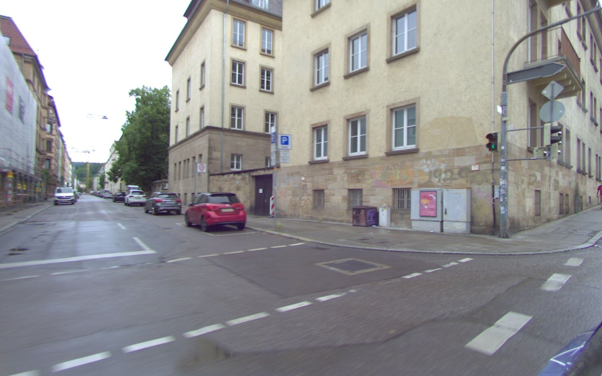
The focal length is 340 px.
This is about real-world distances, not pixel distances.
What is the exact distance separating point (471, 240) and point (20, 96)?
33.3 metres

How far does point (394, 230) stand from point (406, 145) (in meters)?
3.60

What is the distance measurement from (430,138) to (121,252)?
10.8m

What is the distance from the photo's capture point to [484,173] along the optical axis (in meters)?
11.4

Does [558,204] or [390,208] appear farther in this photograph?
[558,204]

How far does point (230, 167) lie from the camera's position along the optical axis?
28906 millimetres

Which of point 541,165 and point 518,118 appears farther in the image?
point 541,165

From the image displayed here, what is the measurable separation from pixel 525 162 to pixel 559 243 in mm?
3709

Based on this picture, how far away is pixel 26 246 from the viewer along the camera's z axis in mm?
9294

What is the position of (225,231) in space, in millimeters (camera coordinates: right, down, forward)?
(-2839, 1556, 12673)

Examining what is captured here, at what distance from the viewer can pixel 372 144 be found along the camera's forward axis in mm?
14938

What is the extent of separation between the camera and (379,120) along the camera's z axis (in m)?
14.7

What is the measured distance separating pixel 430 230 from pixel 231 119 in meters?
20.9

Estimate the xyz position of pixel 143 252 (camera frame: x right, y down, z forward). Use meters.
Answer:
(-3.90, 1.53, 8.30)

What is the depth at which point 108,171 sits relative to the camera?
204ft

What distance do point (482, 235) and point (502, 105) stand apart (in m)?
3.75

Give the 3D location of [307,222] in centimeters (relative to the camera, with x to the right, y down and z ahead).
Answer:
(27, 151, 1564)

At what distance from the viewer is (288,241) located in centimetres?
1036

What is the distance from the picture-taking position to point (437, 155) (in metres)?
12.7

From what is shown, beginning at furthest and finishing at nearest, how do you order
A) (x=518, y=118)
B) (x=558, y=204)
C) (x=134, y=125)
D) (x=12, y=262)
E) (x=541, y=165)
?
1. (x=134, y=125)
2. (x=558, y=204)
3. (x=541, y=165)
4. (x=518, y=118)
5. (x=12, y=262)

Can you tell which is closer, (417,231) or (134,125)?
(417,231)

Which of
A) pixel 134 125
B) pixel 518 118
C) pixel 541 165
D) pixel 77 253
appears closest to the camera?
pixel 77 253

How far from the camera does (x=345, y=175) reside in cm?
1612
